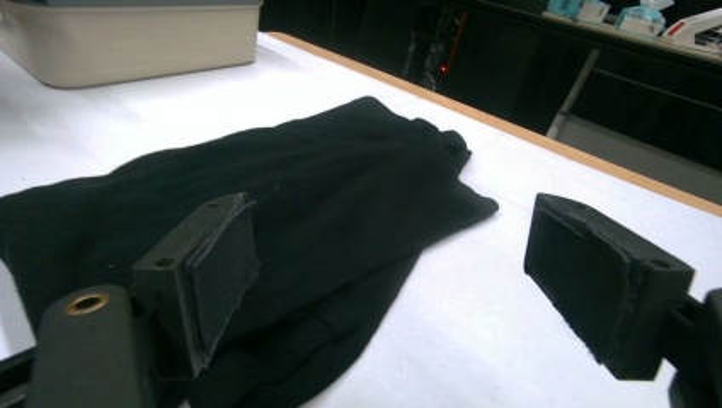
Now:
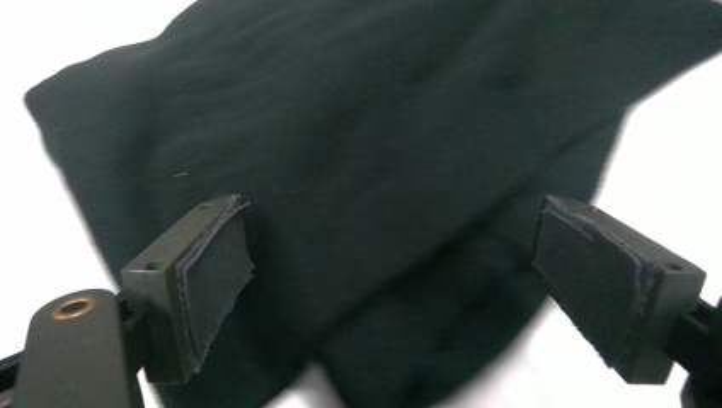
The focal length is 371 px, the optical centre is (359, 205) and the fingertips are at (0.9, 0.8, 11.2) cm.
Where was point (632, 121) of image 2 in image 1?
[422, 258]
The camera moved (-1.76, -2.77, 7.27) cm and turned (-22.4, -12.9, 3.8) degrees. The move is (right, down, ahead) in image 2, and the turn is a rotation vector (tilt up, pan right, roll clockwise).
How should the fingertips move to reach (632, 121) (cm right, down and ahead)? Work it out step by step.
Match in image 1: (422, 258)
Lens distortion: small
Without the rotation = (422, 258) rotated by (22.4, 12.9, -3.8) degrees = (515, 101)
Parallax in x = 515 − 632 = -117 px
Pixels from centre = 515 − 359 = 156 px
Depth = (focal length × move right − pixels from centre × move ahead) ÷ parallax = (371 × (-1.76) − 156 × 7.27) ÷ (-117) = (-652.96 − 1134.12) ÷ (-117) = -1787.08 ÷ (-117) = 15.3 cm
Right of the camera = (x − centre x) × depth ÷ focal length = (632 − 359) × 15.3 ÷ 371 = 11.3 cm
Down from the camera = (y − centre y) × depth ÷ focal length = (121 − 205) × 15.3 ÷ 371 = -3.5 cm
From the fingertips = (right, down, depth) − fingertips = (11.3, -3.5, 15.3) − (0.9, 0.8, 11.2) = (10.4, -4.3, 4.1) cm
Would closing now pinch that exact spot? no
